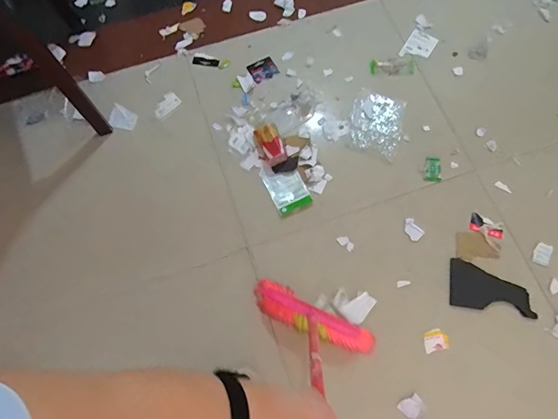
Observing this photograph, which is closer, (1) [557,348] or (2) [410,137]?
(1) [557,348]

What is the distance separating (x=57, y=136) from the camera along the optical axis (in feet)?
4.47

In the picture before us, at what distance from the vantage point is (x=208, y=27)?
142.5 centimetres

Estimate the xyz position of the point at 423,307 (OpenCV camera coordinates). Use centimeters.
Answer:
(42.0, 28.4, 110.9)

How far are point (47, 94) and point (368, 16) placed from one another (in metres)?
1.18

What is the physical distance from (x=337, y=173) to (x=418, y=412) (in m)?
0.72

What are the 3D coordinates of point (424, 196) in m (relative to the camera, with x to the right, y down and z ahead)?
(0.462, -0.040, 1.214)

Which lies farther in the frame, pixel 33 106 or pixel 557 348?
pixel 33 106

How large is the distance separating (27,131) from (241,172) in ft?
2.50

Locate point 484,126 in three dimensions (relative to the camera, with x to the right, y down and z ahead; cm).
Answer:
(69.1, -27.7, 128.6)

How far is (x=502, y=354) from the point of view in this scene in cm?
106.3

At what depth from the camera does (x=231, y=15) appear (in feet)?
4.78

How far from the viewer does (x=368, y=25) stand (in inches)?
55.65

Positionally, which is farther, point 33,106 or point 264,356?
point 33,106

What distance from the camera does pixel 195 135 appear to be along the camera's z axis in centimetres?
128.8

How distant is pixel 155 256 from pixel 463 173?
1.04m

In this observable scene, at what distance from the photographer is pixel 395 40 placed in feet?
4.56

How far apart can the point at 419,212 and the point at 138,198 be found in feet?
2.99

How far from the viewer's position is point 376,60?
1.36 meters

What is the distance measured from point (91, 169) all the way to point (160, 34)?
0.57 metres

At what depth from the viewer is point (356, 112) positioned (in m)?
1.31
